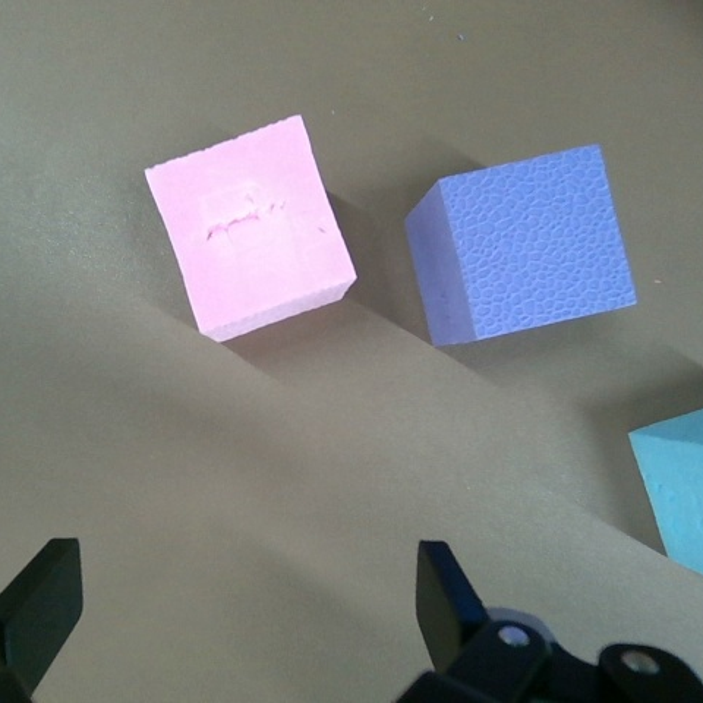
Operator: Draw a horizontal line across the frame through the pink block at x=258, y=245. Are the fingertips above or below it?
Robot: In the frame, the fingertips are below the pink block at x=258, y=245.
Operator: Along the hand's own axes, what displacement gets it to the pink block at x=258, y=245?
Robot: Go 0.001 m right, 0.098 m up and 0.045 m forward.
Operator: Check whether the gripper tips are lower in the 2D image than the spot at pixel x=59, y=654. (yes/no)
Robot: No.
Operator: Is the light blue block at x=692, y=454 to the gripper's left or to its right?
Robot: The answer is right.
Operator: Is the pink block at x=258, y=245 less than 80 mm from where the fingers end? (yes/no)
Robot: no
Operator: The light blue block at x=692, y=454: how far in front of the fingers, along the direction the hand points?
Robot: 0.063 m along the approach axis.
